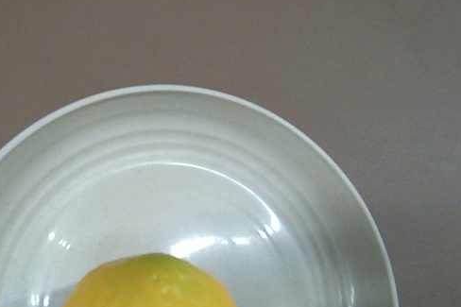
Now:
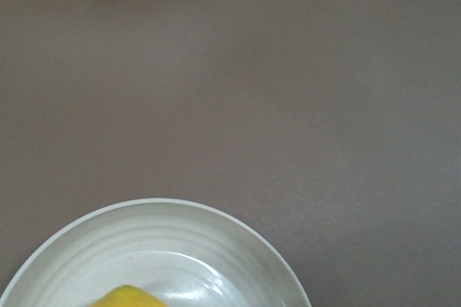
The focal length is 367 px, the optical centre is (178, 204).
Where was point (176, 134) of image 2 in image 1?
[201, 21]
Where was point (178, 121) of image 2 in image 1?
[204, 4]
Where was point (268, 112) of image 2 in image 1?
[320, 4]
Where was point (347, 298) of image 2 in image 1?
[417, 242]
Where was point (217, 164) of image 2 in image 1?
[255, 63]
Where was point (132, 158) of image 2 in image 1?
[144, 46]
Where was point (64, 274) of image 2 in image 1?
[47, 185]
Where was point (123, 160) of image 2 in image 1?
[131, 47]
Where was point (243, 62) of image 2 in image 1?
out of view
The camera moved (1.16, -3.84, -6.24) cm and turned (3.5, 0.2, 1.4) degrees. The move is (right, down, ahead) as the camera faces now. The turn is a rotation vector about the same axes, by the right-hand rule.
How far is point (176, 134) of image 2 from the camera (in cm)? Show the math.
In image 1: (201, 21)
Lens distortion: small
With the camera's turn undone = (201, 21) rotated by (-3.5, -0.2, -1.4) degrees = (195, 48)
Parallax in y = 48 - 134 = -86 px
Pixels from centre = 48 - 204 = -156 px
Depth = (focal length × move down - pixels from centre × move ahead) / parallax = (367 × (-3.84) - (-156) × (-6.24)) / (-86) = (-1409.28 - 973.44) / (-86) = -2382.72 / (-86) = 27.7 cm
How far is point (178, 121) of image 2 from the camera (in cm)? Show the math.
In image 1: (204, 4)
Lens distortion: small
With the camera's turn undone = (204, 4) rotated by (-3.5, -0.2, -1.4) degrees = (197, 32)
Parallax in y = 32 - 121 = -89 px
Pixels from centre = 32 - 204 = -172 px
Depth = (focal length × move down - pixels from centre × move ahead) / parallax = (367 × (-3.84) - (-172) × (-6.24)) / (-89) = (-1409.28 - 1073.28) / (-89) = -2482.56 / (-89) = 27.9 cm
